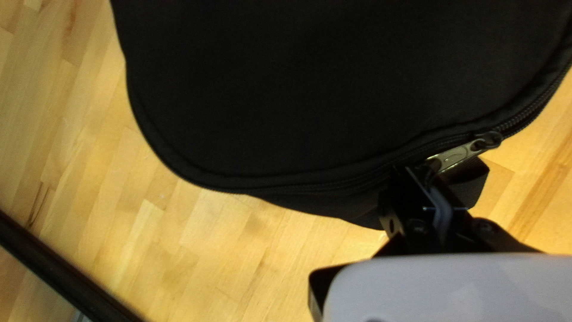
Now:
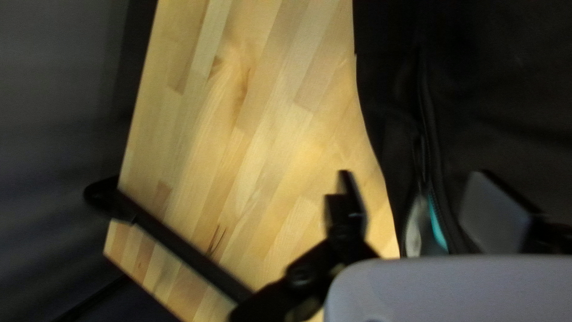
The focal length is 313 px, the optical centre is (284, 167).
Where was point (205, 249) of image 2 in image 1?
[25, 219]
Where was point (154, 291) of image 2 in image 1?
out of view
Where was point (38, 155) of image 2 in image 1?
out of view
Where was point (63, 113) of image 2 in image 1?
out of view
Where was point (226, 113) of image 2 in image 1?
[55, 46]
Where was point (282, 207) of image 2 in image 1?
[108, 145]
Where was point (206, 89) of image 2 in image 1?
[36, 23]
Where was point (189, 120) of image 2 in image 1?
[18, 61]
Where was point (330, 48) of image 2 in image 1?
out of view
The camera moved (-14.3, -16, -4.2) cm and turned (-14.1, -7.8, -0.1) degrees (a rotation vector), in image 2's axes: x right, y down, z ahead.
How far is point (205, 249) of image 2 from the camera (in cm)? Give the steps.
In image 1: (25, 219)
Lens distortion: small
Corrected for the turn = (25, 219) rotated by (14.1, 7.8, 0.1) degrees = (92, 140)
Disparity in x = 92 − 205 = -113 px
Pixels from centre = 92 − 284 = -192 px
Depth = (focal length × move right − pixels from centre × move ahead) / disparity = (313 × (-14.3) − (-192) × (-4.2)) / (-113) = (-4475.9 − 806.4) / (-113) = -5282.3 / (-113) = 46.7 cm
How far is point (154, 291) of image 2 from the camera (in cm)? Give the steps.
In image 1: out of view, so can't triangulate
Estimated depth ≈ 54.8 cm
